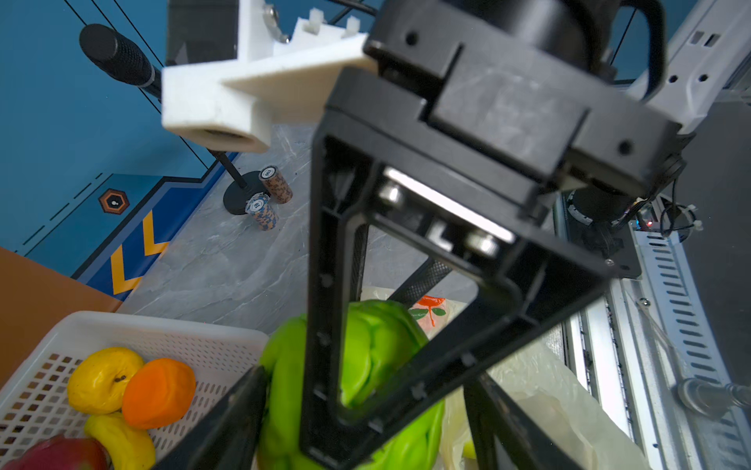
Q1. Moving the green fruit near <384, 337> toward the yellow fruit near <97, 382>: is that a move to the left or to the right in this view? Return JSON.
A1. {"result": "left"}

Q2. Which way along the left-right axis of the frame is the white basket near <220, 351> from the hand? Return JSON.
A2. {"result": "left"}

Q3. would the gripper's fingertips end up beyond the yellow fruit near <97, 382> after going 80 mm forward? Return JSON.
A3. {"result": false}

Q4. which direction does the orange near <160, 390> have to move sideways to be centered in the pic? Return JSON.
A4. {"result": "right"}

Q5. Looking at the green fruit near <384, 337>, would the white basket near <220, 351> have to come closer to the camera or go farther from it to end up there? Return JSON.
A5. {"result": "closer"}

